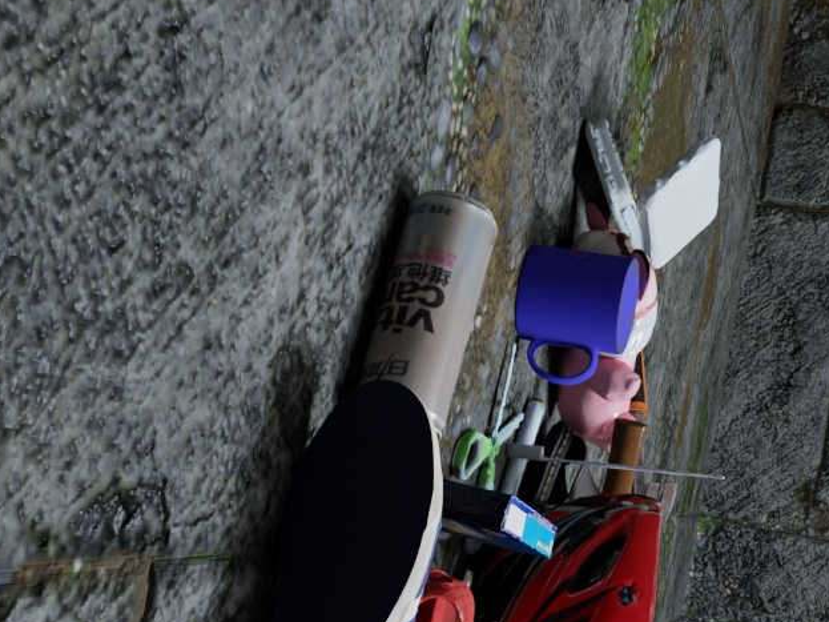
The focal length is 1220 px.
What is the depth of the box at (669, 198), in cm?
116.0
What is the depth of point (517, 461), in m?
1.026
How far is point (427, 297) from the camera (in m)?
0.663
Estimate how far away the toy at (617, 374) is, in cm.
111.9
